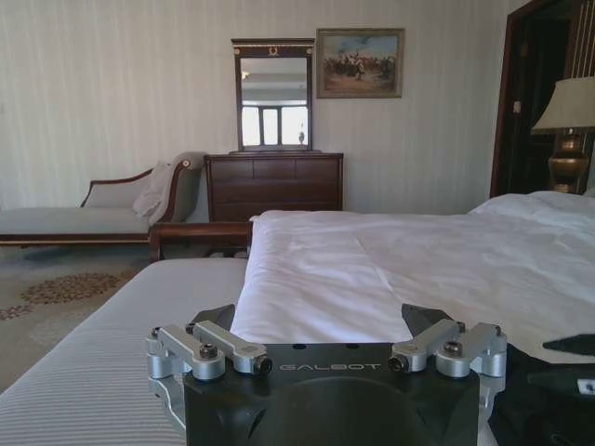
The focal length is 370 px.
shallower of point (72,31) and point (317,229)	Point (317,229)
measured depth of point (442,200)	12.1 ft
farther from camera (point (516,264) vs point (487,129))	Point (487,129)
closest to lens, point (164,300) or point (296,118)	Point (164,300)
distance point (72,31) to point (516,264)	12.9 ft
